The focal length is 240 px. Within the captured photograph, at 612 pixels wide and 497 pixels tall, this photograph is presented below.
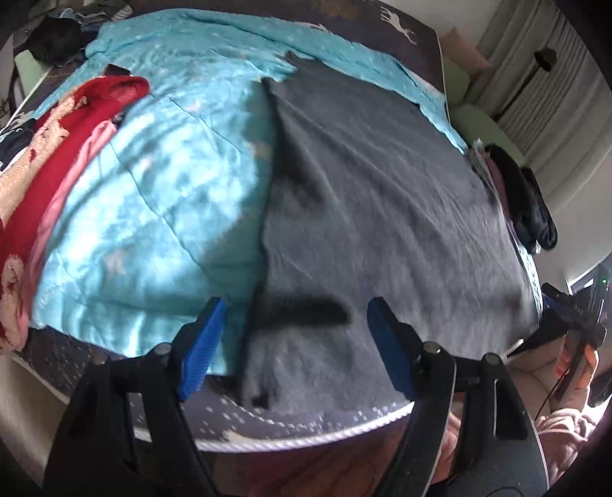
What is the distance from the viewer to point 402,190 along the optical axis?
0.205 meters

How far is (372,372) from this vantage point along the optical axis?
0.121 metres

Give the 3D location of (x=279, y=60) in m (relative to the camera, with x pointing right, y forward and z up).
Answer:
(-0.033, 0.385, 0.378)

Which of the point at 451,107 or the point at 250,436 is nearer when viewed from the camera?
the point at 250,436

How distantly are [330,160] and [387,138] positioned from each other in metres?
0.133

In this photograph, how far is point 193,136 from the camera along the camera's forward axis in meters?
0.193

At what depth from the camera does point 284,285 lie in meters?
0.131

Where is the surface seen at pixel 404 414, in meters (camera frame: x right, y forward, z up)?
(0.078, 0.122, -0.125)

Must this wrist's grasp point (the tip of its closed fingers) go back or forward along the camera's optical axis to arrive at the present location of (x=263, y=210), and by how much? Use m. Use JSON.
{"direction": "forward", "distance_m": 0.028}

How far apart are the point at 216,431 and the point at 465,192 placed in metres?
0.395

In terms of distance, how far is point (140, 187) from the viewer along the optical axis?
0.512ft

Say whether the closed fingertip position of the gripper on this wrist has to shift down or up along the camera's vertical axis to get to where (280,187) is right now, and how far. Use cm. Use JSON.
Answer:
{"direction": "up", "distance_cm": 7.3}

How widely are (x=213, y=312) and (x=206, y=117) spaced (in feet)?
0.692

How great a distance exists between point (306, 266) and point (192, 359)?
3.35 inches

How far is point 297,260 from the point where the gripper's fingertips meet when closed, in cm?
2.5

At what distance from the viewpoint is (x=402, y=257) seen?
16.3 cm

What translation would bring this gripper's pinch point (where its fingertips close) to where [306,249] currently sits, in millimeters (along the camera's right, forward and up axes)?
(7, 11, 30)

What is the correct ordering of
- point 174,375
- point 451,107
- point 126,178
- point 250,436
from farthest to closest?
point 451,107
point 126,178
point 250,436
point 174,375

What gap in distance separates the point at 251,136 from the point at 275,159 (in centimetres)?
4.6

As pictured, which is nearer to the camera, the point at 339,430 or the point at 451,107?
the point at 339,430

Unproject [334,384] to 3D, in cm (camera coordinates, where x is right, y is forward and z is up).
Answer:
(2.2, 11.5, -8.1)

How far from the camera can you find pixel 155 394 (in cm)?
4.9

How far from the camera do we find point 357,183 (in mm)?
189

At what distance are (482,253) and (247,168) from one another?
0.888ft

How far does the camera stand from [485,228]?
9.92 inches

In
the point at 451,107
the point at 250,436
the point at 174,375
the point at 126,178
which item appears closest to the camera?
the point at 174,375

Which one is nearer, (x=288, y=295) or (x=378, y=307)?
(x=378, y=307)
